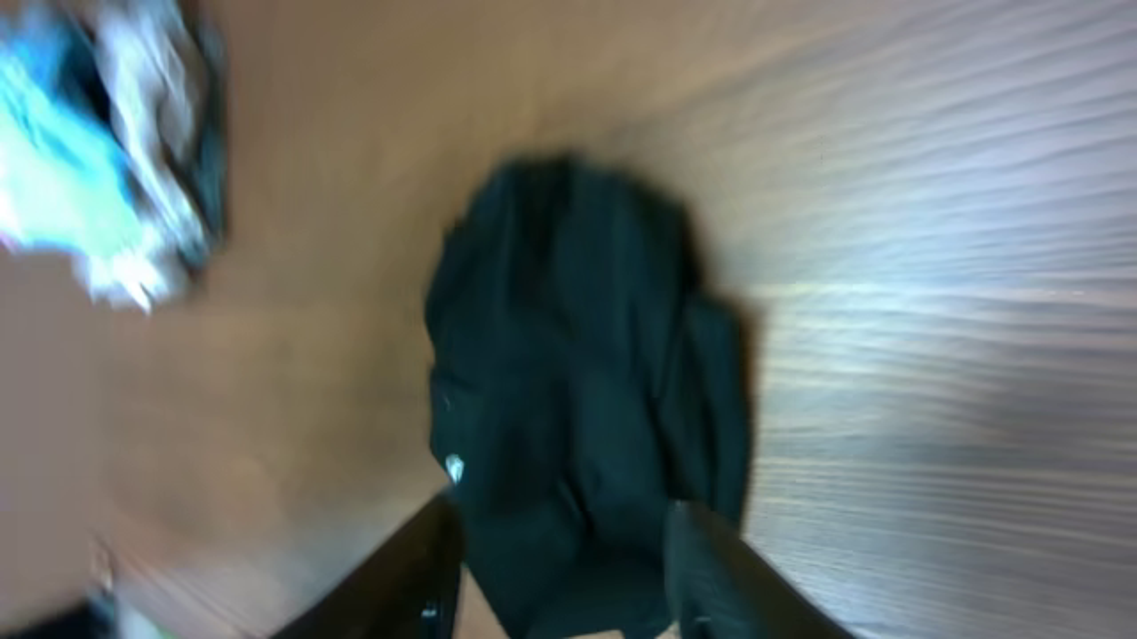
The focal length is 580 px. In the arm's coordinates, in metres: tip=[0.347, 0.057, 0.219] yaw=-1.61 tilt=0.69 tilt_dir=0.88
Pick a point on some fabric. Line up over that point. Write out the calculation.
Fabric: at (590, 428)
Where the gripper would land: (818, 375)
Error right in the picture ≈ -0.102 m
Error up in the picture ≈ -0.030 m
Picture right, in the arm's axes = (cos(yaw), sin(yaw)) = (cos(-1.61), sin(-1.61)) = (-0.039, -0.999)
Picture up, in the arm's axes = (-sin(yaw), cos(yaw)) = (0.999, -0.039)
Move = error right · picture right + error up · picture up = -0.102 · (-0.039, -0.999) + (-0.030) · (0.999, -0.039) = (-0.026, 0.103) m
New position = tip + move = (0.347, 0.057) + (-0.026, 0.103) = (0.321, 0.160) m
Length of the move = √((-0.026)² + 0.103²) = 0.106 m
Lined up before moving (within 0.02 m)? 0.106 ≥ 0.02, so no
